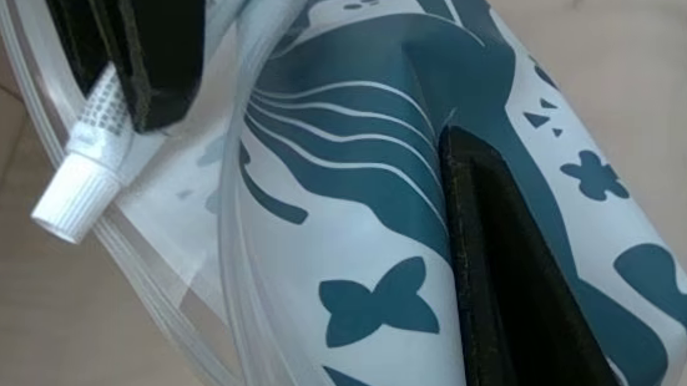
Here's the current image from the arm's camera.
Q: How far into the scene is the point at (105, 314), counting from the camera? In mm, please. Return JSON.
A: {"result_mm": 356}
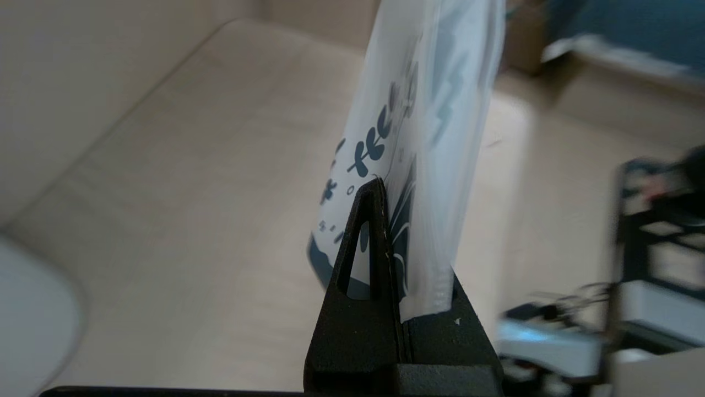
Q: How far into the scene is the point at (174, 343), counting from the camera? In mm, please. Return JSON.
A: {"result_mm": 231}
